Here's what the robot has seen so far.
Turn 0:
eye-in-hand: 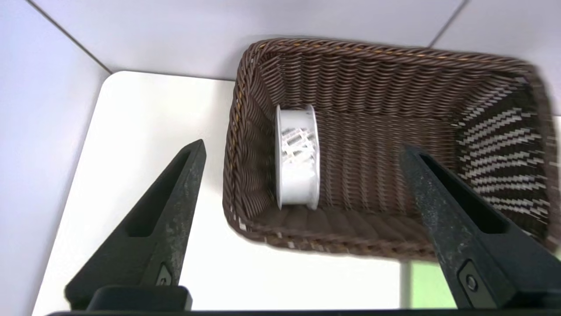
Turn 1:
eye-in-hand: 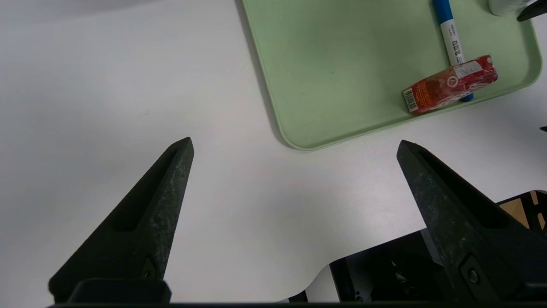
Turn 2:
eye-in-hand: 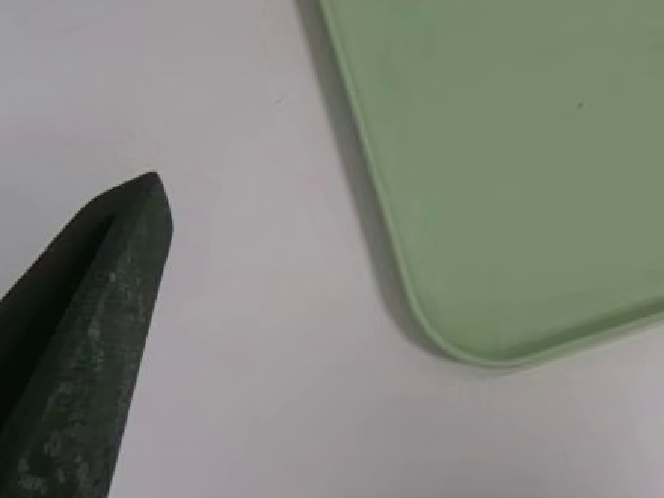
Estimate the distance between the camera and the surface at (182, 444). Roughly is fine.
Depth: 34 cm.
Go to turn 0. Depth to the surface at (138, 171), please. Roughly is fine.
The surface at (138, 171) sits about 37 cm away.
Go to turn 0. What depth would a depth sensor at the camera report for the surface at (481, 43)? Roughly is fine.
Depth: 26 cm.
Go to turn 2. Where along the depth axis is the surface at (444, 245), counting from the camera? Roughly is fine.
Around 36 cm.
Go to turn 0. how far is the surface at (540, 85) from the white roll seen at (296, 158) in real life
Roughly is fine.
Somewhere around 25 cm.
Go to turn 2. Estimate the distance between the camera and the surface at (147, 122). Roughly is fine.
36 cm or so.
